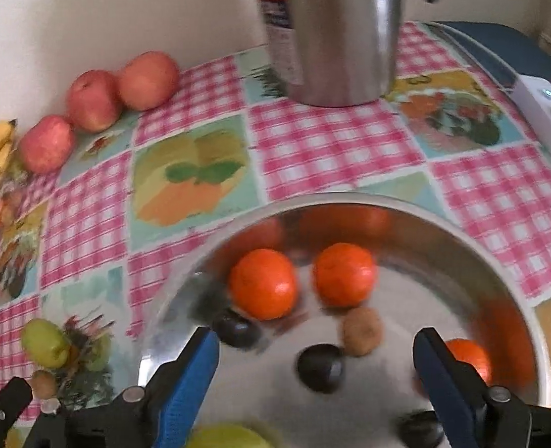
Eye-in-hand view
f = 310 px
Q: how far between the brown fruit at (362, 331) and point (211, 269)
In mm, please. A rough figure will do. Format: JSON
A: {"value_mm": 94}
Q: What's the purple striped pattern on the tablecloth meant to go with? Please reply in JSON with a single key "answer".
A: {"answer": "The tablecloth isn't purple striped; it has pink and white checks along with patches of printed pictures."}
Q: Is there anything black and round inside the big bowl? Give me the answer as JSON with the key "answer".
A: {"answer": "yes"}
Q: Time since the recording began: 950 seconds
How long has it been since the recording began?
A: 950 seconds
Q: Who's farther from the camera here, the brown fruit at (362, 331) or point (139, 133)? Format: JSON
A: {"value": "point (139, 133)"}
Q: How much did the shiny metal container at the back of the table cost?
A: I can't tell its price from a photo.
